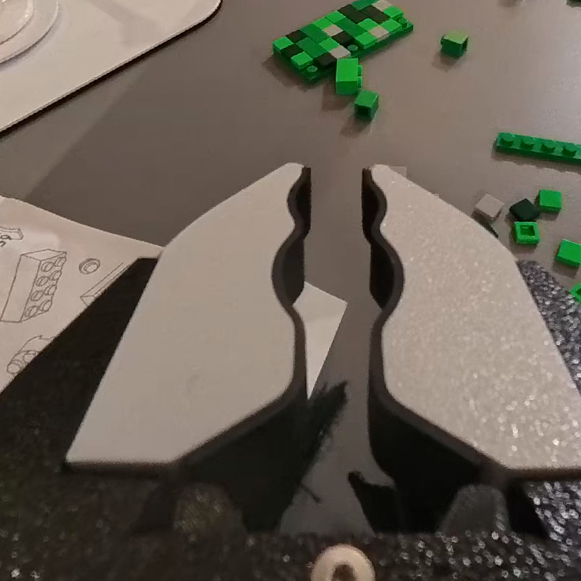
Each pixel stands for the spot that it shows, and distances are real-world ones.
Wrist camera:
Going straight from the spot at pixel <562, 308> to the spot at pixel <134, 465> covers 0.07 m.
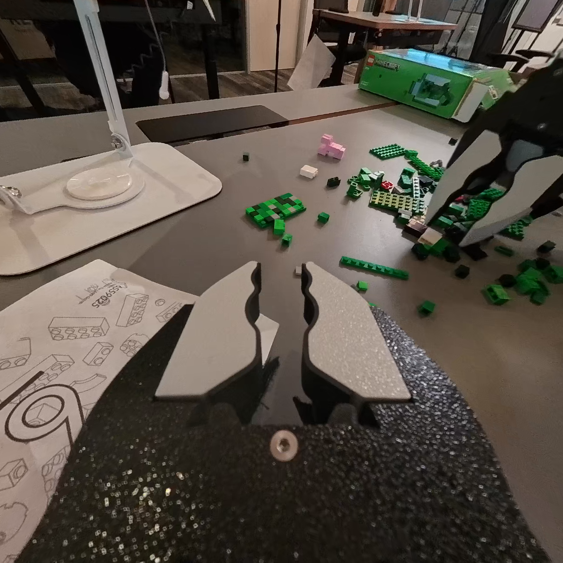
Going straight from the spot at pixel <179, 107> to the spot at pixel <425, 157> covers 0.46 m.
